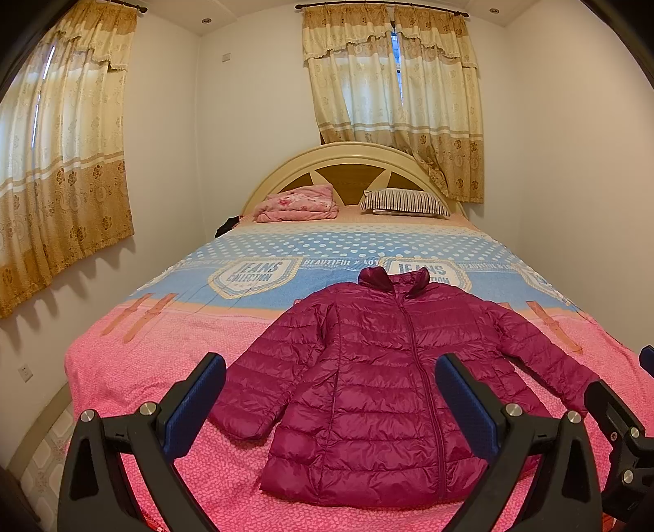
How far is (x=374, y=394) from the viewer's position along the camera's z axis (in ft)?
1.068

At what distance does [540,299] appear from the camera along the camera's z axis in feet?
1.882

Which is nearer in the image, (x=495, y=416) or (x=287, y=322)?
(x=495, y=416)

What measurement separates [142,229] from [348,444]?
72.50 inches

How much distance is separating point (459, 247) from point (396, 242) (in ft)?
0.952

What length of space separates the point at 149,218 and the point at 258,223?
852 millimetres

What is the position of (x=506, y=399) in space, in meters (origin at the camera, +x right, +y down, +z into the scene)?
(0.281, 0.202, 0.279)

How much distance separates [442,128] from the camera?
62.65 inches

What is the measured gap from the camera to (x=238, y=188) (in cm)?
203.4

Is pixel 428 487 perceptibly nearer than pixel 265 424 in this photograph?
Yes

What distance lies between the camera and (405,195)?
1.633 m

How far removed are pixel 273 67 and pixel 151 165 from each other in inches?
49.44

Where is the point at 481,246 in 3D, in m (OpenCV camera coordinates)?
(0.727, -0.102, 1.032)

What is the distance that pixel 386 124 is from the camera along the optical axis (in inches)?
66.42

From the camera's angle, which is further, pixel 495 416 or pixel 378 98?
pixel 378 98

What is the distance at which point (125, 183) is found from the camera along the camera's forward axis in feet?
3.826

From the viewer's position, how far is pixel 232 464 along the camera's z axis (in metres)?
0.239

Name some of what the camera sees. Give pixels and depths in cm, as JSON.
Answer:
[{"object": "folded pink blanket", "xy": [298, 204], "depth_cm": 157.9}, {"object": "cream headboard", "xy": [352, 153], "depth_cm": 179.0}, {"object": "magenta quilted puffer jacket", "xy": [368, 381], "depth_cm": 35.0}, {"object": "striped pillow", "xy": [409, 202], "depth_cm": 160.2}]
